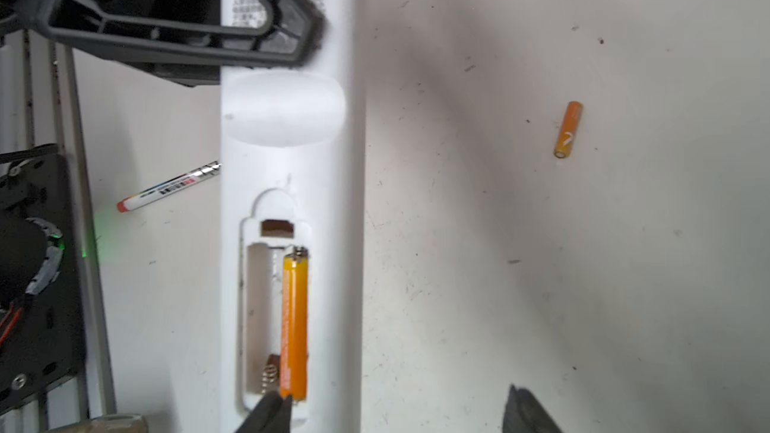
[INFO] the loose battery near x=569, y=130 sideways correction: right: 13 centimetres
